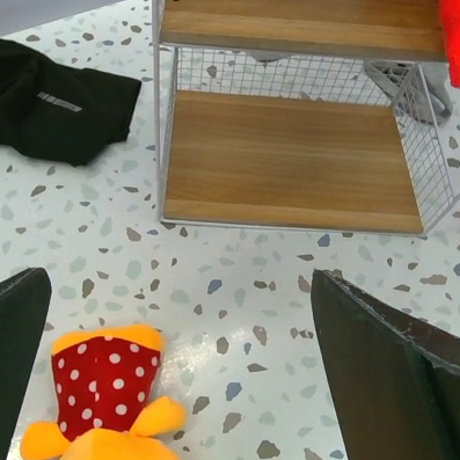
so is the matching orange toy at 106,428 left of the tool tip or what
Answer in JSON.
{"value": true}
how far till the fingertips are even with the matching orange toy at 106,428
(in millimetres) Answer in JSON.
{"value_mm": 19}
